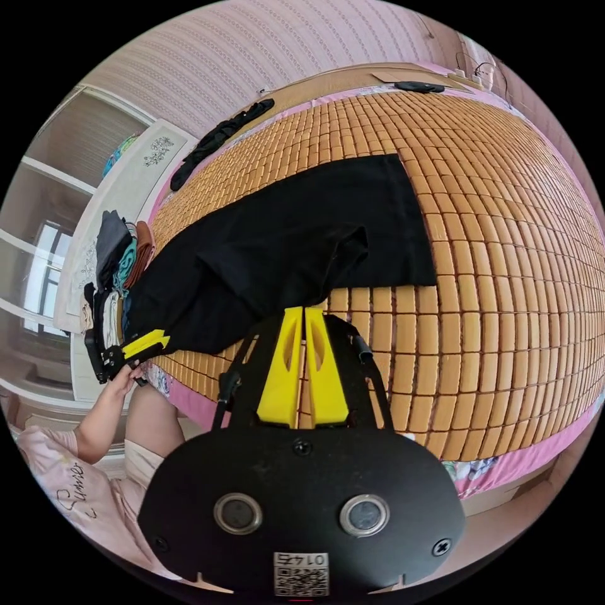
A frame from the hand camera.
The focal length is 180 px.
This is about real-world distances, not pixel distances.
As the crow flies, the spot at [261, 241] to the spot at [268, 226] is 2.8 centimeters.
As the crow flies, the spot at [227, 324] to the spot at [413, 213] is 25.7 centimeters.
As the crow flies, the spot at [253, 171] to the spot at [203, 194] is 21.8 centimeters.
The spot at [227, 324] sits 22.3 centimeters from the camera.
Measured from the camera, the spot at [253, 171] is 30.3 centimeters away.
